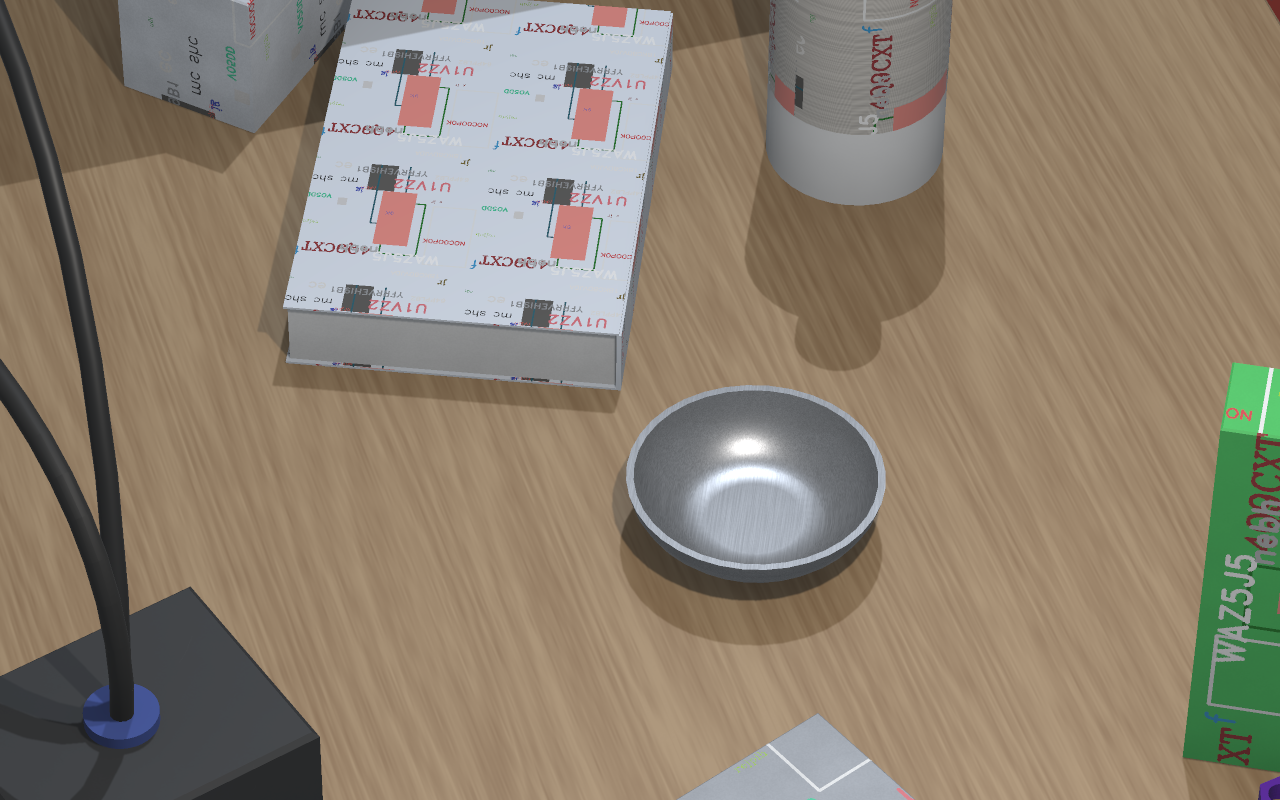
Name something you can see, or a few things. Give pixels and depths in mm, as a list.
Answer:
- bowl (755, 482): 2215 mm

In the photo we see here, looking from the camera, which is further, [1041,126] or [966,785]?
[1041,126]

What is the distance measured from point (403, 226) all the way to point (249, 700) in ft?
1.153

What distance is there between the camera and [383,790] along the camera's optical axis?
2.101 m

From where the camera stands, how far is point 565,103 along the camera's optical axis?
2.335 metres

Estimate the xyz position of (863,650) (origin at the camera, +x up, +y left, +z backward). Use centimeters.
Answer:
(-9.8, -8.7, -215.5)

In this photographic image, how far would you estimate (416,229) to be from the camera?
2.279 m

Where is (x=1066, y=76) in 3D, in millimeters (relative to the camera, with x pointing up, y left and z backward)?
(140, -185, -2399)

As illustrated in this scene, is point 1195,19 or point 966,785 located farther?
point 1195,19

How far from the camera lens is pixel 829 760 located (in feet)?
6.817

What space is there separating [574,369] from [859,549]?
0.148m

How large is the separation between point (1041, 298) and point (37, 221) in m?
0.423

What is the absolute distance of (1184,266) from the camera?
2.313 meters

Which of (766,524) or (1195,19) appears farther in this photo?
(1195,19)

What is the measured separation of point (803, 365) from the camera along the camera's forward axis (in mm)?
2269

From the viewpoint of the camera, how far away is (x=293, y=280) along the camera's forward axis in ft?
7.402

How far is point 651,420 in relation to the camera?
2.245m

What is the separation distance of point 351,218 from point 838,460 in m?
0.234
